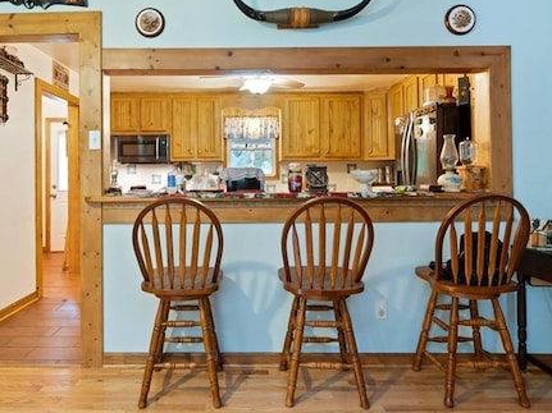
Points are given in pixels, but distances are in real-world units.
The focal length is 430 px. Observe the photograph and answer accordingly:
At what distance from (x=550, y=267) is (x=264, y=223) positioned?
1.42 metres

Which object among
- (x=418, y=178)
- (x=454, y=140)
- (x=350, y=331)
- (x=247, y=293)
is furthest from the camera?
(x=418, y=178)

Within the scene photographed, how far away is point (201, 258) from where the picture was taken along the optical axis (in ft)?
8.01

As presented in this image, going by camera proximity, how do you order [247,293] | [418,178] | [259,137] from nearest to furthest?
1. [247,293]
2. [418,178]
3. [259,137]

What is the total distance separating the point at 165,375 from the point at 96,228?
0.91 meters

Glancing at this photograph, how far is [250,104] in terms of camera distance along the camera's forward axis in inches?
221

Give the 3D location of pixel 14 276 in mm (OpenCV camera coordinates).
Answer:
(-2184, 592, 3405)

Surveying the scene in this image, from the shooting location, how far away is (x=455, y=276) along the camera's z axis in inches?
84.2

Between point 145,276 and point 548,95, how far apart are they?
2.47 metres

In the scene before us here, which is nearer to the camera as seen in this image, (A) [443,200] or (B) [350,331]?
(B) [350,331]

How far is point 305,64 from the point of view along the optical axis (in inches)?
99.8

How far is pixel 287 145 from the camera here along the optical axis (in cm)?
566

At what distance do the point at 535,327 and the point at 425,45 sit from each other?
5.74ft

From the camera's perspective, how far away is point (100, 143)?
240 cm

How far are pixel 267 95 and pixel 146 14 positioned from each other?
335cm

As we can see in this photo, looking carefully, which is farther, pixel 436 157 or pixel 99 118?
pixel 436 157

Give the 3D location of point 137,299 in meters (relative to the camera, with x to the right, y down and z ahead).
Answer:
(-0.81, 0.55, 2.46)

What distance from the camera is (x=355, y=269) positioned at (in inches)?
82.6

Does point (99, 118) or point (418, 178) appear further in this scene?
point (418, 178)

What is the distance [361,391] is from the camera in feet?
6.89

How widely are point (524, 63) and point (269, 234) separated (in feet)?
5.79

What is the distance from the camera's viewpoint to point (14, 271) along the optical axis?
134 inches

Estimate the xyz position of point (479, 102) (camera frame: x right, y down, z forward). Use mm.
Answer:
(1204, -624, 2733)
